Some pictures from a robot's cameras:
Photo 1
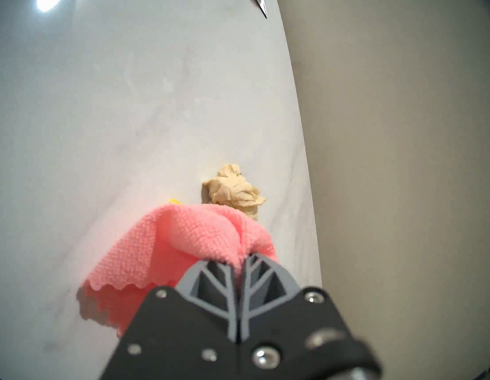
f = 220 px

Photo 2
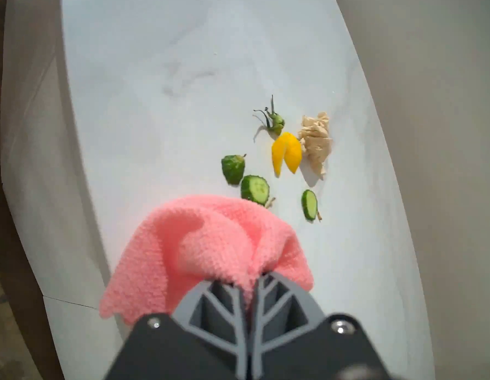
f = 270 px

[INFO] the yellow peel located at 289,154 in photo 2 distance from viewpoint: 25.4 centimeters.
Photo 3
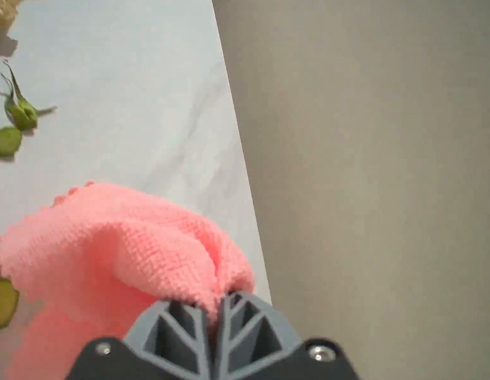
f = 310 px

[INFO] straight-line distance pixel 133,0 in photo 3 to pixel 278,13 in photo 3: 55.1 centimeters.
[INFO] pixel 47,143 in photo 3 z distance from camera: 21.9 centimeters.
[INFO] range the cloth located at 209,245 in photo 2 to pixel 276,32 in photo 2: 30.7 centimeters.
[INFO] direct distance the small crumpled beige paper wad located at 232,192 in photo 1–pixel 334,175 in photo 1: 77.7 centimeters.
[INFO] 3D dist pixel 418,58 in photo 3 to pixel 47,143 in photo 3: 84.5 centimeters.
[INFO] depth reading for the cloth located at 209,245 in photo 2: 10.7 centimeters.
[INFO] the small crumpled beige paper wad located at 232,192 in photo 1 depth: 19.1 centimeters.
